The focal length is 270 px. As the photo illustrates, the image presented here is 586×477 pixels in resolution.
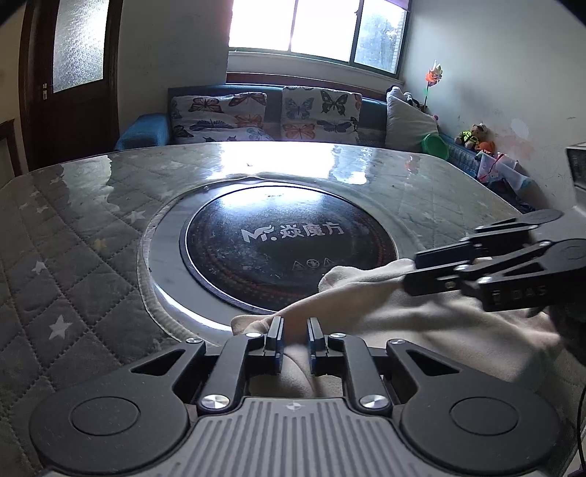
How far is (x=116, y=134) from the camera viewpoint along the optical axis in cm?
146.3

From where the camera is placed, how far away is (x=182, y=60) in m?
1.34

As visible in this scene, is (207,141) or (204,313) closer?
(204,313)

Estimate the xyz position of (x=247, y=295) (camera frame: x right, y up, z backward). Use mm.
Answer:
(-37, -31, -208)

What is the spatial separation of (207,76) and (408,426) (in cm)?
200.9

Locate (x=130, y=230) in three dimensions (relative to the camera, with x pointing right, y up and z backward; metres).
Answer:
(-0.172, 0.027, -0.248)

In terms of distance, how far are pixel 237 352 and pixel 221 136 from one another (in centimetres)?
157.3

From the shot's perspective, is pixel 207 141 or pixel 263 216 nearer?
pixel 263 216

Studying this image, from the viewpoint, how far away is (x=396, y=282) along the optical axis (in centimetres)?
18.9

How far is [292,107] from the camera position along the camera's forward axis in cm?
164.2

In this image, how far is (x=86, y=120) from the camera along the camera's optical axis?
1.37 metres

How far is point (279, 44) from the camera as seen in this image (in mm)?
2034

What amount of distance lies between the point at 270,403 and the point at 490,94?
2.69 metres

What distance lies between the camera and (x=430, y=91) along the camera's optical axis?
2195mm

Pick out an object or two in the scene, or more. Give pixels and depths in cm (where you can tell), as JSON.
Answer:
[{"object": "window", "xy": [314, 29]}, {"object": "round black cooktop", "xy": [289, 246], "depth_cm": 26.8}]

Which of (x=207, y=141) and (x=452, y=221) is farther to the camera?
(x=207, y=141)

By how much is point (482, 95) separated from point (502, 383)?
270.2 centimetres

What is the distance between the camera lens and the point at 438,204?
412 mm
